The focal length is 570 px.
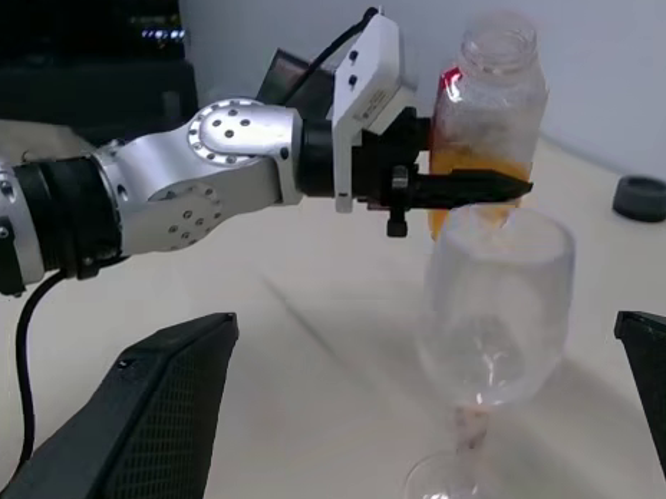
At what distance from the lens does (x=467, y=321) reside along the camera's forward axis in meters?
0.22

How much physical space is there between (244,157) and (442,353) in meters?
0.16

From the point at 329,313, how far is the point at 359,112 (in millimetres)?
220

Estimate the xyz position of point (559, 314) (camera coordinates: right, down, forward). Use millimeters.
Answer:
(91, 26, 223)

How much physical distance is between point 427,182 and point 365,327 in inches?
6.35

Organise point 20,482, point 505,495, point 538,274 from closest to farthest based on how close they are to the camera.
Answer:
1. point 20,482
2. point 538,274
3. point 505,495

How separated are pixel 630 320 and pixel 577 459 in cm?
28.2

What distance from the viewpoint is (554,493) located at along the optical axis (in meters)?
0.31

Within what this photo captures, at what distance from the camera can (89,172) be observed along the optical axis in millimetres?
316

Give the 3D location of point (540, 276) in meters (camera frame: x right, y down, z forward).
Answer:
(0.078, 0.010, 0.209)

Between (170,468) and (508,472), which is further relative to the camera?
(508,472)

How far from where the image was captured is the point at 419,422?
0.36 m

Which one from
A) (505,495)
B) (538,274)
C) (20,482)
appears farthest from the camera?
(505,495)

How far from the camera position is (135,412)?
66mm

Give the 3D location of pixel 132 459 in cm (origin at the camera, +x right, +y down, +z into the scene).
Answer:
(-2.2, 2.3, 6.3)

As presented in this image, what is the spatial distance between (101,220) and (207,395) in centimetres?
25.4

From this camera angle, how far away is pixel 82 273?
326 millimetres

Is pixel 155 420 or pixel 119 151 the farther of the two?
pixel 119 151

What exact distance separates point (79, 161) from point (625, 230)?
0.54m

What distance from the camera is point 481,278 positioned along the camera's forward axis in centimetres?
21.2

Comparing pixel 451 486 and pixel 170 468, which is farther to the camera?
pixel 451 486

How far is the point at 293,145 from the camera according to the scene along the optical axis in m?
0.32

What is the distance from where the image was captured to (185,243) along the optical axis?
35.2 centimetres
